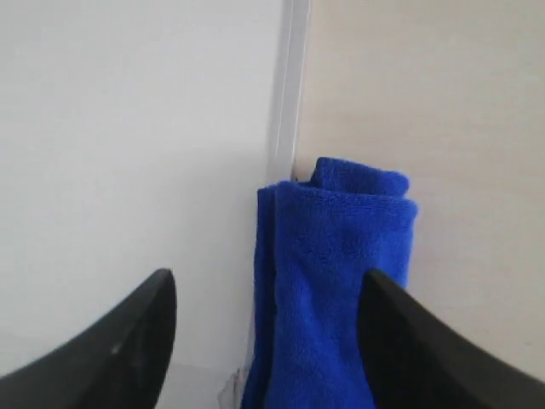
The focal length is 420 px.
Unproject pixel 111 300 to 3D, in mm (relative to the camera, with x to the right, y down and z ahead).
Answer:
(-96, 69, 256)

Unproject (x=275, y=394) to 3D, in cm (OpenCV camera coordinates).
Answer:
(0.2, 9.9, 20.3)

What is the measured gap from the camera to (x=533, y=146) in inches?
8.85

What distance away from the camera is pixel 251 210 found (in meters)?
0.25

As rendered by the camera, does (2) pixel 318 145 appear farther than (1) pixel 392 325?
Yes

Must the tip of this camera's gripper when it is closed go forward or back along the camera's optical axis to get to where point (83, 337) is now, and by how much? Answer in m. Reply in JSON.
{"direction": "back", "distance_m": 0.038}

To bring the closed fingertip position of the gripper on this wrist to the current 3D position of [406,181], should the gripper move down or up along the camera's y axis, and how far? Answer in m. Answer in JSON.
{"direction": "up", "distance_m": 0.034}

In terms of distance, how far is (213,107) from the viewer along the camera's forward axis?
10.23 inches

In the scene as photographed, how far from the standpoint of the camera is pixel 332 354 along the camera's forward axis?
0.647ft

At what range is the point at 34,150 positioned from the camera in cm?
28.0

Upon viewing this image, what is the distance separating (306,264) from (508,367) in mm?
131

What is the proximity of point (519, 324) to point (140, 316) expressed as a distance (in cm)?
20.5

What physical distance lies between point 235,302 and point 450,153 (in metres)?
0.15

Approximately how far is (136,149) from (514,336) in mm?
238

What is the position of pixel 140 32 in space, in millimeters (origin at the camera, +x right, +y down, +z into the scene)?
(-86, -101, 277)

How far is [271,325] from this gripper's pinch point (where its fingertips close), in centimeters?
10.0

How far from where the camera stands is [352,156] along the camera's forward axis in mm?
241

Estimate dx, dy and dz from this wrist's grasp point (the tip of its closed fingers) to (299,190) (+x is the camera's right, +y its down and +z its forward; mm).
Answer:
(14, -30, 85)

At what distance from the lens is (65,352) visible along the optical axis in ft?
0.25

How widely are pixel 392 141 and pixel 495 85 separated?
0.204 feet

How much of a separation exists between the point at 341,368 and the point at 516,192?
0.13 m

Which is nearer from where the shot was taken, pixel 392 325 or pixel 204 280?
pixel 392 325

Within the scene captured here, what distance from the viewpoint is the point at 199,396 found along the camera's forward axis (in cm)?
23.9

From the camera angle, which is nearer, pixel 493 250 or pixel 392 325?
pixel 392 325

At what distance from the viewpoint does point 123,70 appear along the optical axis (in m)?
0.28
